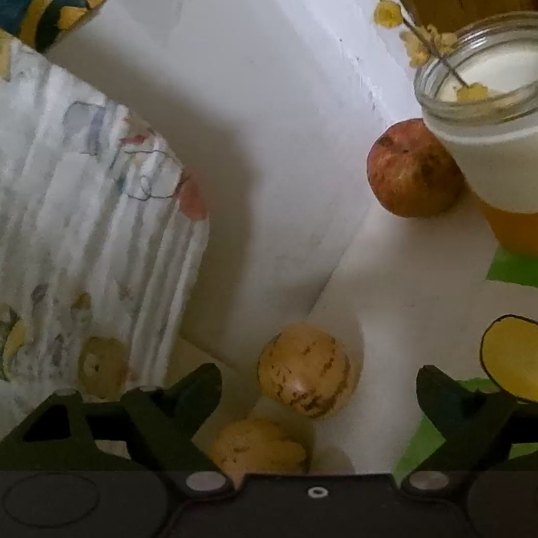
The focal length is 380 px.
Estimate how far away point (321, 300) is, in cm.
26.8
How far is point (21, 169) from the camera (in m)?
0.11
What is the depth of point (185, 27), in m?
0.17
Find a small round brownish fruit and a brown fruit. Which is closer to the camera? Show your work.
Small round brownish fruit: pixel (414, 176), depth ≈ 21.5 cm
Brown fruit: pixel (250, 445), depth ≈ 18.3 cm
Comparison: 18.3 < 21.5
Closer: brown fruit
